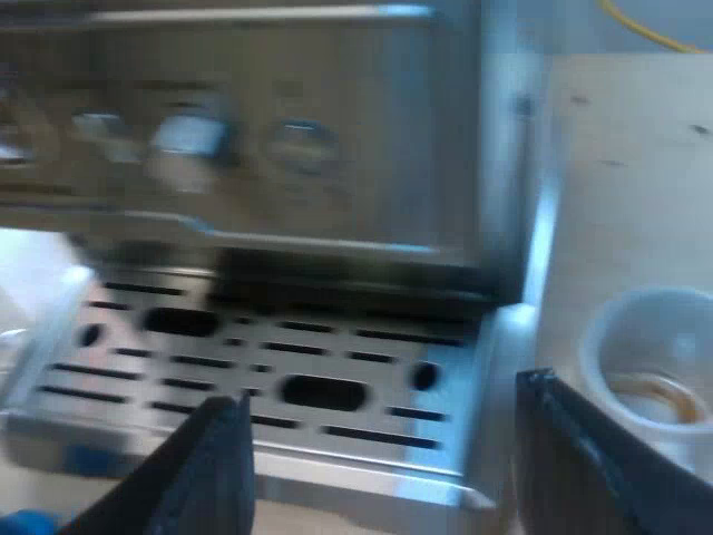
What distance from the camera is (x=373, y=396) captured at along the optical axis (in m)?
0.381

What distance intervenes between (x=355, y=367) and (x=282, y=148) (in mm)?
222

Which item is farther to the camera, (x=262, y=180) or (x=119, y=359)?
(x=119, y=359)

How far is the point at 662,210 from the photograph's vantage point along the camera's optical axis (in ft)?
1.626

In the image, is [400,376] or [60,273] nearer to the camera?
[400,376]

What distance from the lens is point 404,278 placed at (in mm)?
412

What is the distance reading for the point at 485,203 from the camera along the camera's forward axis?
0.650 ft

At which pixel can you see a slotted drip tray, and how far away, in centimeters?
(277, 358), 40.9 centimeters

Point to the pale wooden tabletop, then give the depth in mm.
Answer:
(624, 167), 526 mm

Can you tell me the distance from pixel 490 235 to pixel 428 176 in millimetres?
38

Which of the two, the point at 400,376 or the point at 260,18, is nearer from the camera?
the point at 260,18

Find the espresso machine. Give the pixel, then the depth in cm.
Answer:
(334, 67), 16.9 cm

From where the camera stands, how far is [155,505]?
0.080 meters

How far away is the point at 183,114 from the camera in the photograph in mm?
194

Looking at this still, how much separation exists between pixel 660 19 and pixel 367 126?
40.11 inches

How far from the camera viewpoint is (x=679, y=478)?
0.271 ft

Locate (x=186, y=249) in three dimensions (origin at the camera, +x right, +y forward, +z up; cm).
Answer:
(-11.8, 44.6, 2.0)

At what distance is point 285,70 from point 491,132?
5.9 centimetres

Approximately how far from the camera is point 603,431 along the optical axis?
9.5 cm

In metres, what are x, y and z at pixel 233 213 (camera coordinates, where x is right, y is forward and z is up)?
(-0.043, 0.219, 0.021)
